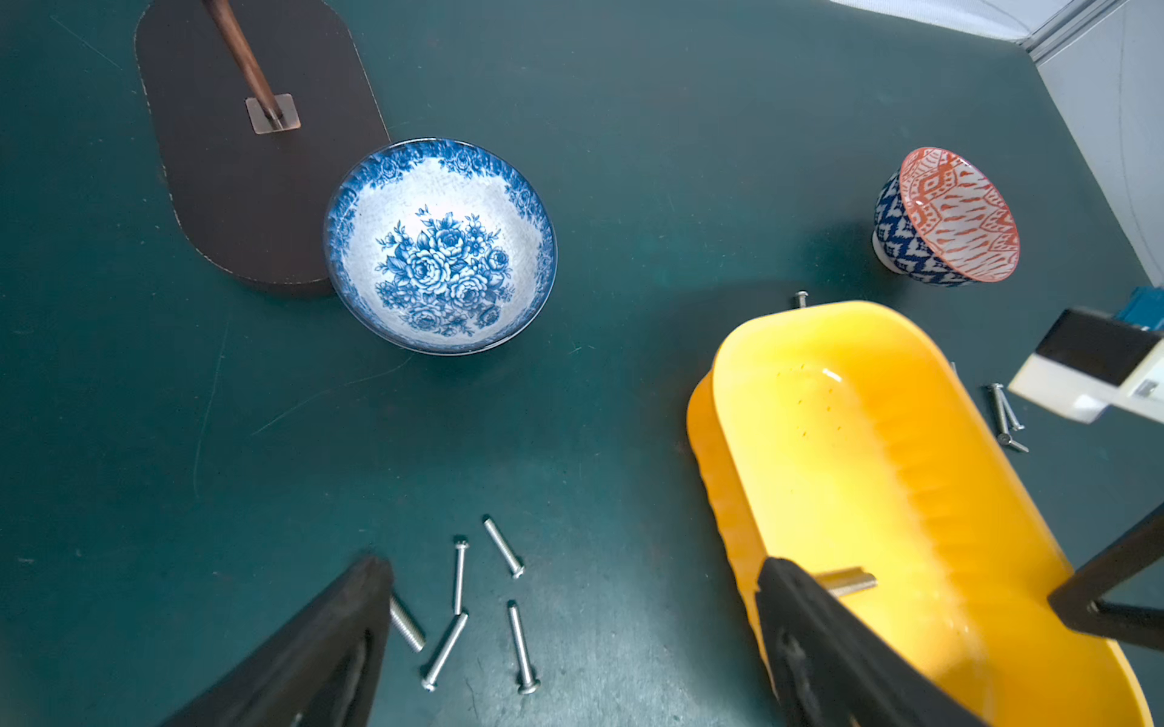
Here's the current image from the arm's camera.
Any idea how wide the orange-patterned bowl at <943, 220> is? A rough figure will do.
0.12 metres.

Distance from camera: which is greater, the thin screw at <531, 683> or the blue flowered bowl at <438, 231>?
The blue flowered bowl.

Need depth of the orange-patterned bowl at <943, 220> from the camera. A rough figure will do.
0.36 metres.

